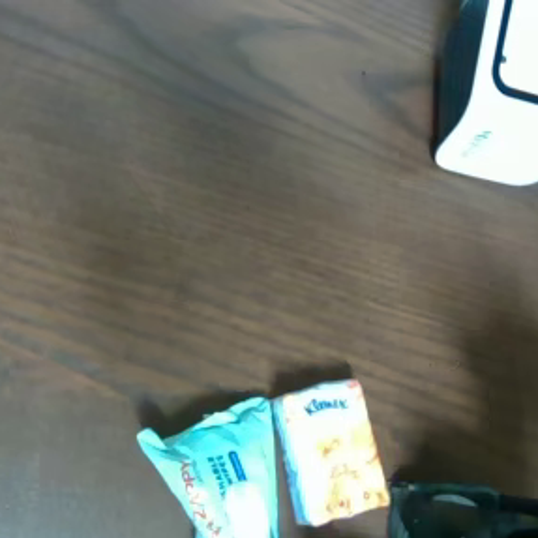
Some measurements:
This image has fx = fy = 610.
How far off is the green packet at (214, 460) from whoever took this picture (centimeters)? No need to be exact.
32 cm
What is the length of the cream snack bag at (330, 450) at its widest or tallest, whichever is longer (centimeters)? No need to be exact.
7 cm
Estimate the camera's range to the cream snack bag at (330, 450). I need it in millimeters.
337 mm
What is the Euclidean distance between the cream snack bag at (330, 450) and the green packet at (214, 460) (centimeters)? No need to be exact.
7 cm
